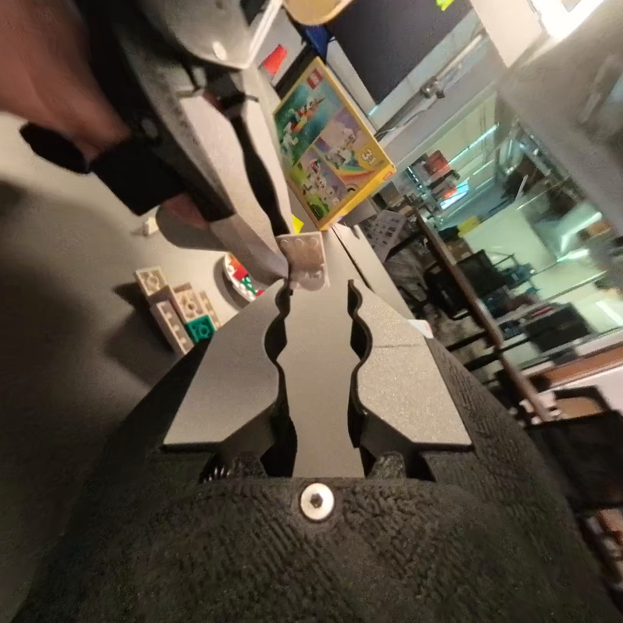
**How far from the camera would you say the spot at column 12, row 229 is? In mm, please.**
about 142 mm

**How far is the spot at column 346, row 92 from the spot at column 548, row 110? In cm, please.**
about 288.0 cm

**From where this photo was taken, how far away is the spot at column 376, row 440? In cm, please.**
about 7.0 cm

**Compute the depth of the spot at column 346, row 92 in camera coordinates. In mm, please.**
about 3599 mm

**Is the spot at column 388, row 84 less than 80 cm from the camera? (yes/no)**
no

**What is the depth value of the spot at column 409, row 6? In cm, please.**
about 150.6 cm

